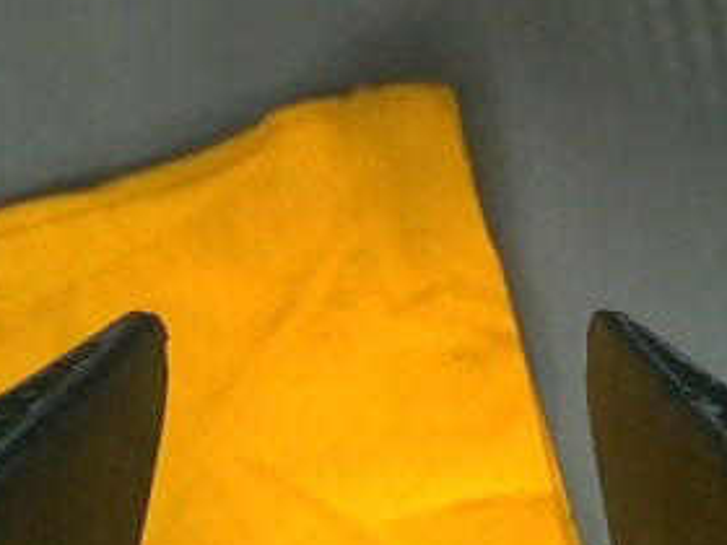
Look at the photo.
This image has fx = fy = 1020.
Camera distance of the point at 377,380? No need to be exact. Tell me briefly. Looks like 20 centimeters.
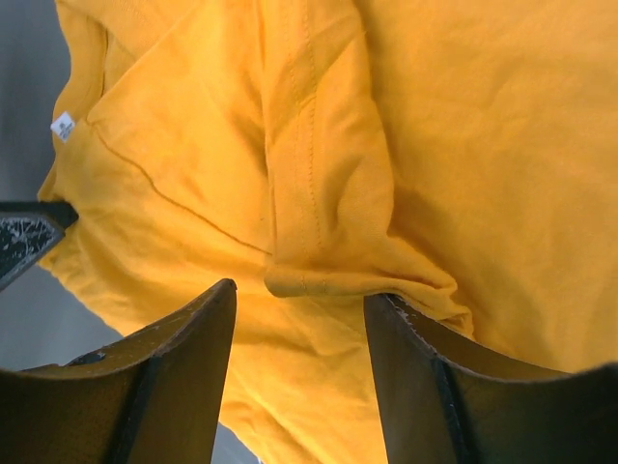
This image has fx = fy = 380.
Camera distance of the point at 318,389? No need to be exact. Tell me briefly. Looks like 17 centimeters.
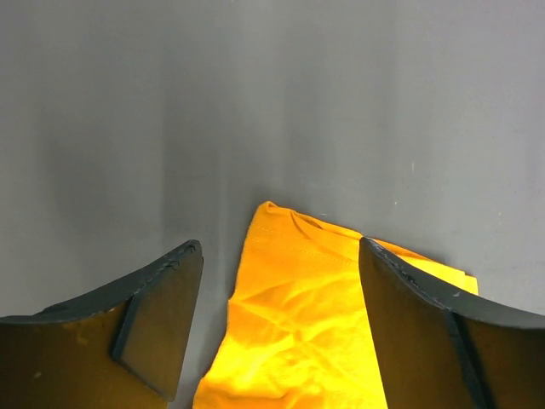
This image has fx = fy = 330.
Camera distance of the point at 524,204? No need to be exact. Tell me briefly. Looks like 21 centimeters.
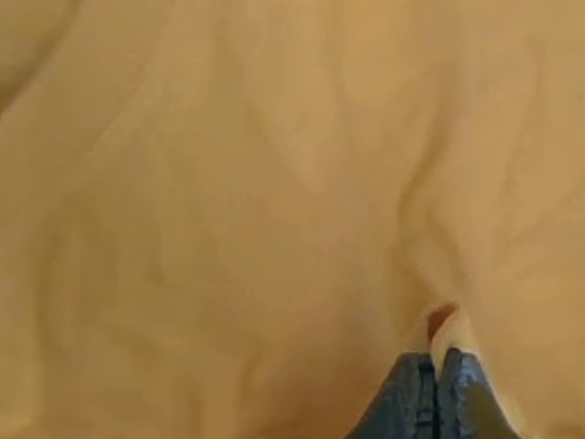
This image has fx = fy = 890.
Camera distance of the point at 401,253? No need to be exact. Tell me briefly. Looks like 26 centimeters.
